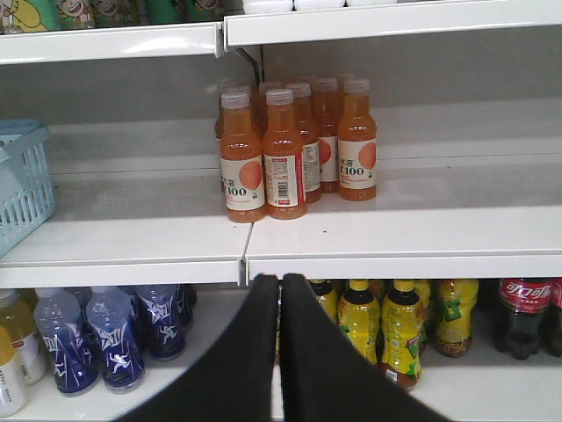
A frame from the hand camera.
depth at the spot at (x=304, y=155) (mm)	682
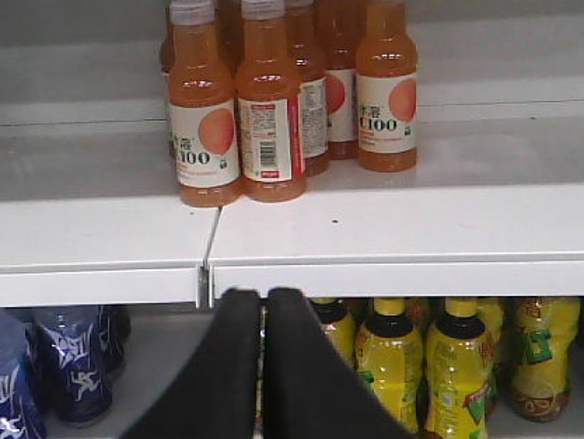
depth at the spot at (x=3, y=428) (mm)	743
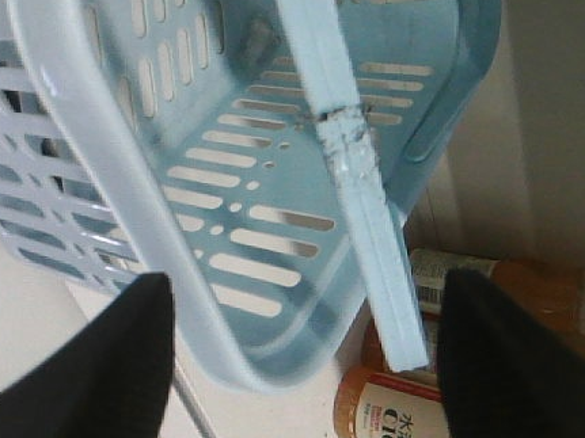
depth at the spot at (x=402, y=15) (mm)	390
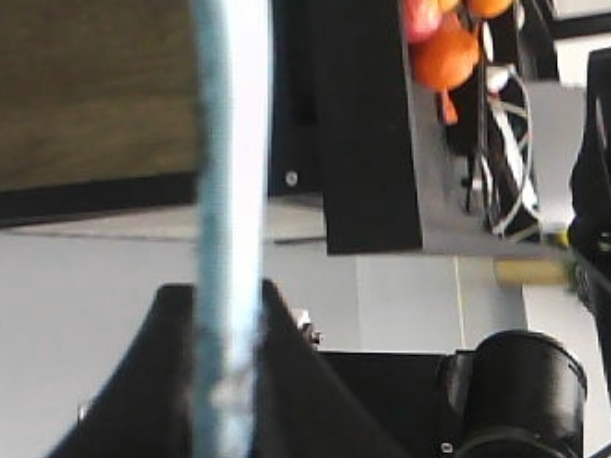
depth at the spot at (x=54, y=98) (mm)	1158
